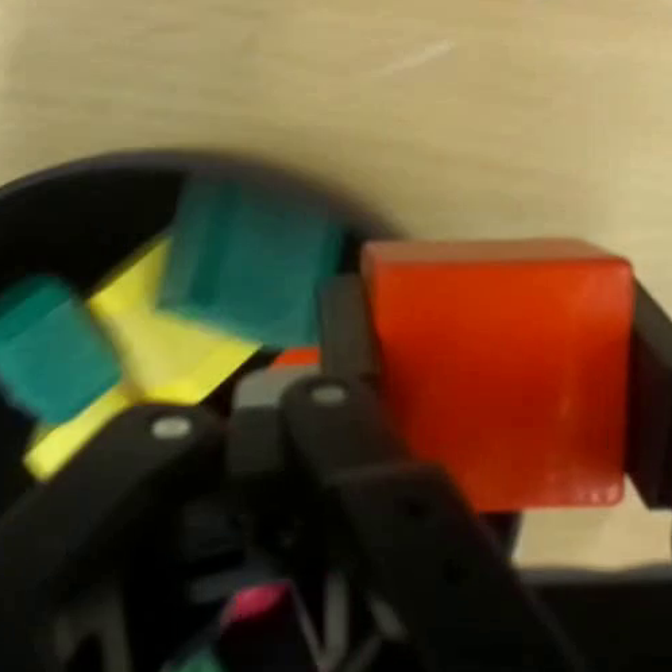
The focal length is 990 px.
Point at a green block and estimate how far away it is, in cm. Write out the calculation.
Position in the image: (34, 340)
Edge pixels: (0, 294), (87, 406)
Apparent size = sqrt((87 - 0)**2 + (406 - 294)**2) = 142 px
True size ~ 3.6 cm
Depth = focal length * true size / apparent size = 990 * 3.6 / 142 = 25.1 cm
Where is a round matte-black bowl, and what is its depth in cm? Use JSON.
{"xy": [70, 219], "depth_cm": 26.4}
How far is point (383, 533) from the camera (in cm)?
8.9
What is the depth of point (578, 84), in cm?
27.2
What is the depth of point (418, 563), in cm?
8.5
